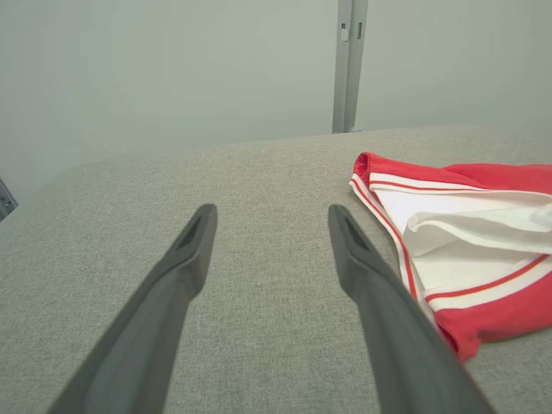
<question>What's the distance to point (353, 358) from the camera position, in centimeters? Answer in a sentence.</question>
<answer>In camera coordinates, point (353, 358) has a depth of 18.0 centimeters.</answer>
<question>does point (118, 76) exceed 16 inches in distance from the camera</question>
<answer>Yes.</answer>
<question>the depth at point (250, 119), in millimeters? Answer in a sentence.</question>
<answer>The camera sees point (250, 119) at a depth of 749 millimeters.</answer>
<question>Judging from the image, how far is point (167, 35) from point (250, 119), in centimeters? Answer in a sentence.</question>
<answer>The distance of point (167, 35) from point (250, 119) is about 27.7 centimeters.</answer>
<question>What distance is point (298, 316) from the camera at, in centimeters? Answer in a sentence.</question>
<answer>The distance from the camera to point (298, 316) is 20.1 centimeters.</answer>
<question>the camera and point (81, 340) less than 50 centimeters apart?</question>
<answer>Yes.</answer>
